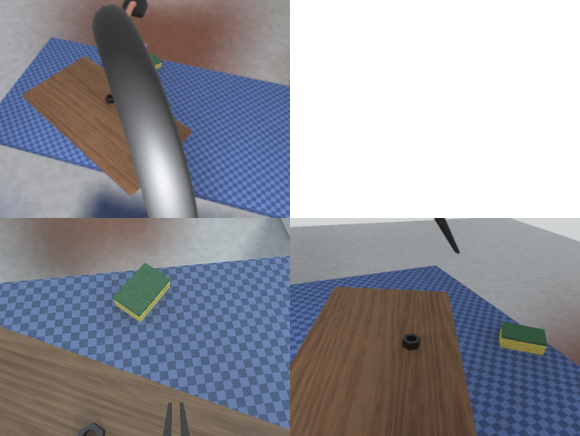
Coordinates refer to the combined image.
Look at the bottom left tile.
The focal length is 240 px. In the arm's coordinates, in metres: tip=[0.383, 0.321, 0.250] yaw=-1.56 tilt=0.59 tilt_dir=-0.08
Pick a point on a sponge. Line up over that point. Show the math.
Sponge: at (142, 292)
Going straight down, the gripper lands at: (167, 416)
Error right in the picture ≈ -0.043 m
Error up in the picture ≈ 0.190 m
Picture right, in the arm's axes = (cos(yaw), sin(yaw)) = (cos(-1.56), sin(-1.56)) = (0.011, -1.000)
Picture up, in the arm's axes = (-sin(yaw), cos(yaw)) = (1.000, 0.011)
Move = error right × picture right + error up × picture up = -0.043 × (0.011, -1.000) + 0.190 × (1.000, 0.011) = (0.190, 0.045) m
Goal = tip + move = (0.383, 0.321) + (0.190, 0.045) = (0.573, 0.366) m
Length of the move = √(0.190² + 0.045²) = 0.195 m
Lined up before the move (within 0.02 m)? 0.195 ≥ 0.02, so no
